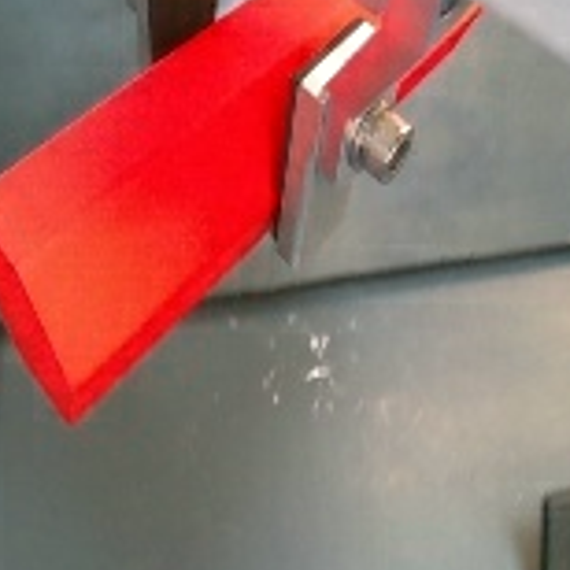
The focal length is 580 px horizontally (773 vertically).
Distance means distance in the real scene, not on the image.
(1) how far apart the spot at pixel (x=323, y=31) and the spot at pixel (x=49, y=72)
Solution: 0.199 metres
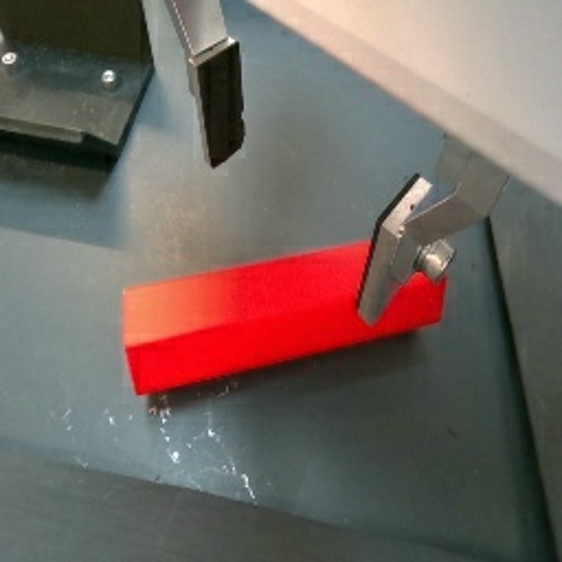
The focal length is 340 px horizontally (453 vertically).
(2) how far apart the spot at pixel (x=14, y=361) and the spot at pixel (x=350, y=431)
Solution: 0.171 metres
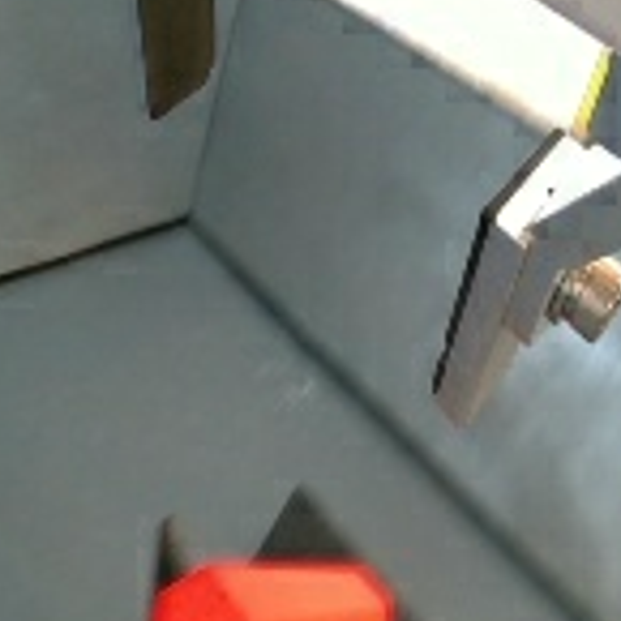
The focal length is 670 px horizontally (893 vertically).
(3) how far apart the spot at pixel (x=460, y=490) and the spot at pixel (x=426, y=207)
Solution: 0.165 metres
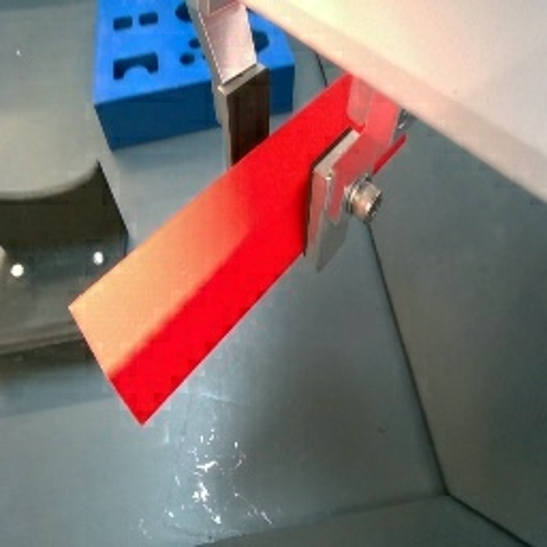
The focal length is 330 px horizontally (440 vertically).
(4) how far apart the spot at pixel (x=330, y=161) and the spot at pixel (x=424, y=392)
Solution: 0.210 metres
